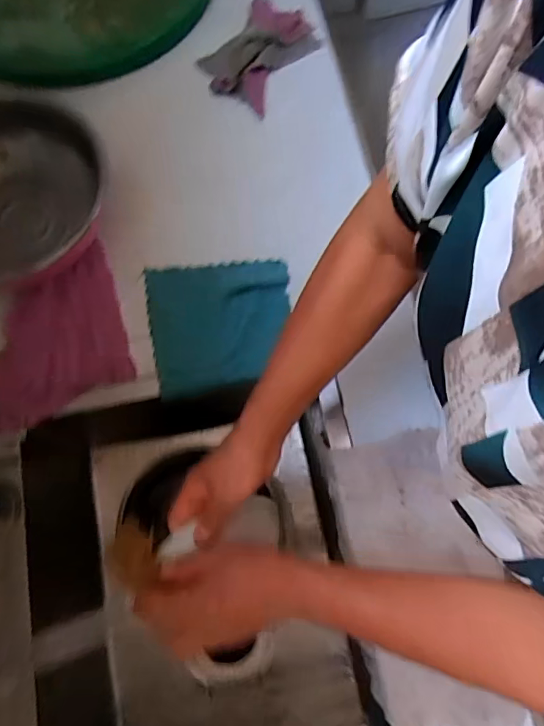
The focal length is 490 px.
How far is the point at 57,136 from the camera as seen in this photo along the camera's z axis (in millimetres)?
635

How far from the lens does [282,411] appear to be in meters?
0.43

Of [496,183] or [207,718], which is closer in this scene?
[496,183]

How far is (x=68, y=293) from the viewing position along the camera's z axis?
1.926 ft

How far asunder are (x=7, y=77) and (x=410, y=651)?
847 mm

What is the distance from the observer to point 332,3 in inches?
61.96

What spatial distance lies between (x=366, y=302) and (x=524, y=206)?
0.688ft

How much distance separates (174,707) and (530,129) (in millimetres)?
832

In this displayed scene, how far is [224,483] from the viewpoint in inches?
16.62

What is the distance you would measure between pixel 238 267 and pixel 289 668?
63.4cm

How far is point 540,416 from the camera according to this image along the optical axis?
0.20 m

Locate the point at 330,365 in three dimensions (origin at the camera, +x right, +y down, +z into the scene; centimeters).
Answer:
(5.1, 0.3, 42.4)

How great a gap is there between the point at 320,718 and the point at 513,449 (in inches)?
29.01

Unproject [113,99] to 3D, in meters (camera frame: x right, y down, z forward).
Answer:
(-0.218, -0.361, 0.681)

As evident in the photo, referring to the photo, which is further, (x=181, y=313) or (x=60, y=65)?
(x=60, y=65)

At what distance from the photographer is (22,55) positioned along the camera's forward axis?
0.69 meters

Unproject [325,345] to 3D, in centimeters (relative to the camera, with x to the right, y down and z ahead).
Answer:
(4.6, -1.4, 41.8)

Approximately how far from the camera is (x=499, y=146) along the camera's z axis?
0.20 metres

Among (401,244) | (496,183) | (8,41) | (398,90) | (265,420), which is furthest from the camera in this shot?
(8,41)

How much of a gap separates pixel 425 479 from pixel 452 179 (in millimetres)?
387

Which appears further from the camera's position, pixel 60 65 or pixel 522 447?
pixel 60 65

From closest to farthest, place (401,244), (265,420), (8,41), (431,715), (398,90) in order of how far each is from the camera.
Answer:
(398,90), (401,244), (265,420), (431,715), (8,41)

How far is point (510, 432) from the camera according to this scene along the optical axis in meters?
0.22
